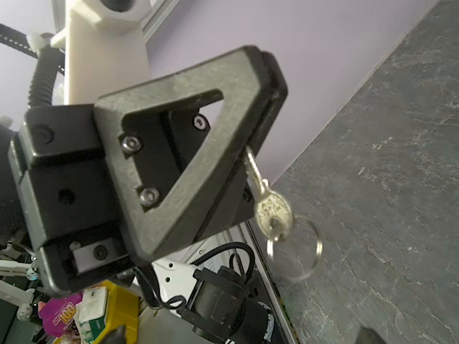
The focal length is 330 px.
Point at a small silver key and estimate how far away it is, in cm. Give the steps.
Location: (272, 209)
Edge pixels: (243, 154), (286, 238)
Apparent span = √((286 − 243)² + (238 − 154)²) = 94 px
Real span ≈ 3.0 cm
Depth = focal length × real span / apparent span = 330 × 3.0 / 94 = 10.5 cm
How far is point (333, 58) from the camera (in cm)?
71.2
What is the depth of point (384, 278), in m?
0.429
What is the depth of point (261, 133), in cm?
11.0
